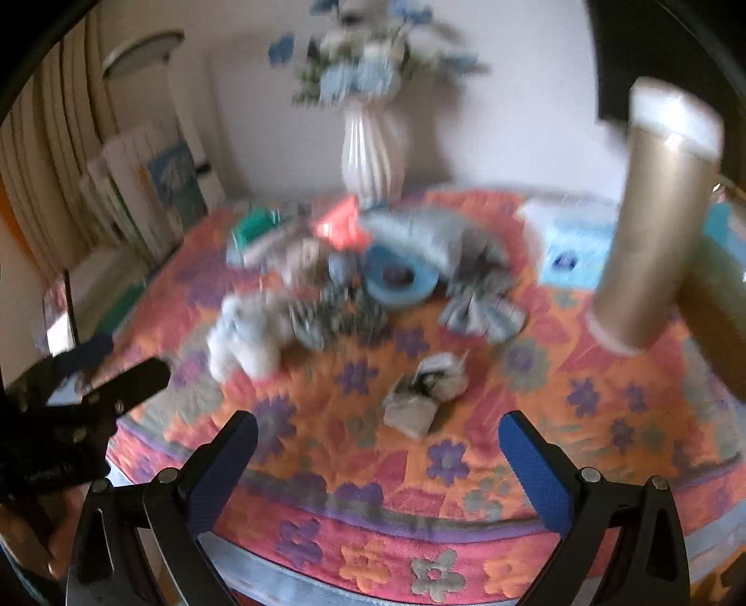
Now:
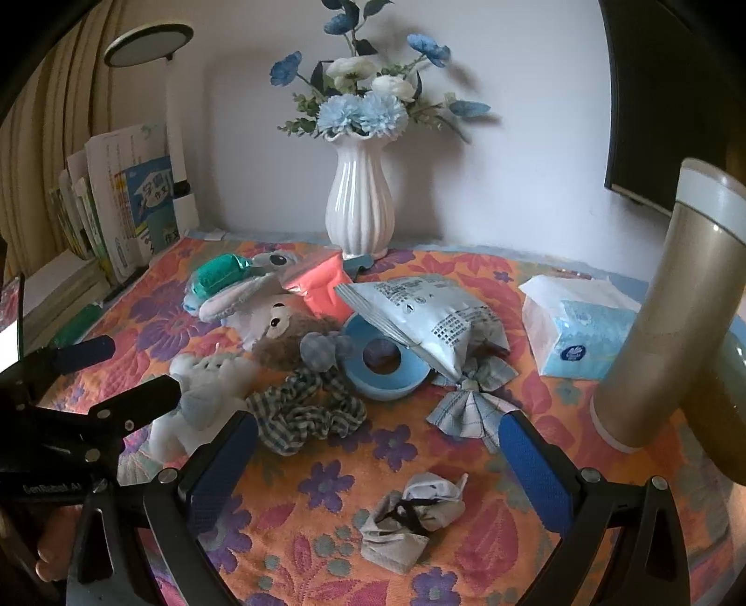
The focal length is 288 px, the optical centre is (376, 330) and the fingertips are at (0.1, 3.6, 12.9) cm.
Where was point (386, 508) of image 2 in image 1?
[403, 382]
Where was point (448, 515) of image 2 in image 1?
[454, 386]
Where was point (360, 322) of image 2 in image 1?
[377, 249]
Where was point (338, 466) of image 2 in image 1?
[366, 362]
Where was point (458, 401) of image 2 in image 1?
[462, 303]
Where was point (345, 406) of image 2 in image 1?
[369, 313]
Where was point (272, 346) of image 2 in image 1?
[307, 273]
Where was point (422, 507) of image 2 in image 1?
[432, 377]
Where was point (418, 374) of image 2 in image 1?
[429, 285]
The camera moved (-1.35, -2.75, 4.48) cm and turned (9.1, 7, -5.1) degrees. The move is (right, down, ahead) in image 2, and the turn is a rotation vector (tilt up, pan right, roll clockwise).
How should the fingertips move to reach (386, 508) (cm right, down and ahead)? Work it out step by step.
Match in image 1: (403, 382)
Lens distortion: too large to triangulate
Depth by eye ≈ 12.4 cm
Right of the camera ≈ 0.5 cm
Down from the camera ≈ 8.9 cm
From the fingertips = (right, down, depth) − fingertips = (0.5, 8.9, 12.4) − (0.1, 3.6, 12.9) = (0.4, 5.3, -0.5) cm
Would the fingertips close on that exact spot? no
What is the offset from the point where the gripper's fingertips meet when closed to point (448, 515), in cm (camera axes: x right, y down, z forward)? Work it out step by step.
Match in image 1: (454, 386)
Lens distortion: too large to triangulate
Depth by eye ≈ 11.5 cm
Right of the camera ≈ 3.5 cm
Down from the camera ≈ 8.9 cm
From the fingertips = (right, down, depth) − fingertips = (3.5, 8.9, 11.5) − (0.1, 3.6, 12.9) = (3.4, 5.3, -1.4) cm
Would the fingertips close on that exact spot? no
